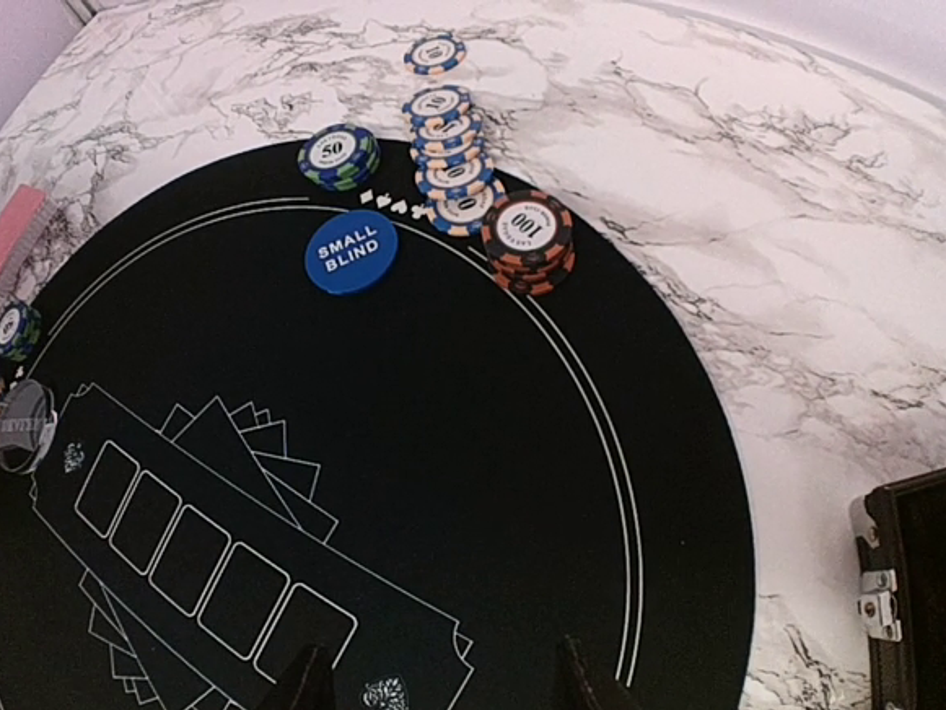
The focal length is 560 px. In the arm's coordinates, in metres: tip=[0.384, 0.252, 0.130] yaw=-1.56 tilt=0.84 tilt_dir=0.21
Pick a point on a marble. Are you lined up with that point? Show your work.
Marble: at (782, 191)
Spot straight below the gripper: (507, 628)
Gap right in the image ~ 0.153 m
Gap up in the image ~ 0.190 m
Image right, in the arm's axes = (cos(yaw), sin(yaw)) = (cos(-1.56), sin(-1.56)) = (0.011, -1.000)
Image up, in the arm's axes = (-sin(yaw), cos(yaw)) = (1.000, 0.011)
Move = gap right * image right + gap up * image up = 0.153 * (0.011, -1.000) + 0.190 * (1.000, 0.011) = (0.192, -0.151) m
New position = tip + move = (0.384, 0.252) + (0.192, -0.151) = (0.576, 0.101) m
Length of the move = sqrt(0.192**2 + (-0.151)**2) = 0.244 m
Lined up (within 0.02 m)? 0.244 >= 0.02, so no
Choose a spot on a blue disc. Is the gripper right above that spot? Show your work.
Blue disc: at (350, 251)
Spot straight below the gripper: (507, 628)
Gap right in the image ~ -0.068 m
Gap up in the image ~ 0.174 m
Image right, in the arm's axes = (cos(yaw), sin(yaw)) = (cos(-1.56), sin(-1.56)) = (0.011, -1.000)
Image up, in the arm's axes = (-sin(yaw), cos(yaw)) = (1.000, 0.011)
Move = gap right * image right + gap up * image up = -0.068 * (0.011, -1.000) + 0.174 * (1.000, 0.011) = (0.173, 0.070) m
New position = tip + move = (0.384, 0.252) + (0.173, 0.070) = (0.557, 0.322) m
Length of the move = sqrt(0.173**2 + 0.070**2) = 0.187 m
Lined up (within 0.02 m)? 0.187 >= 0.02, so no
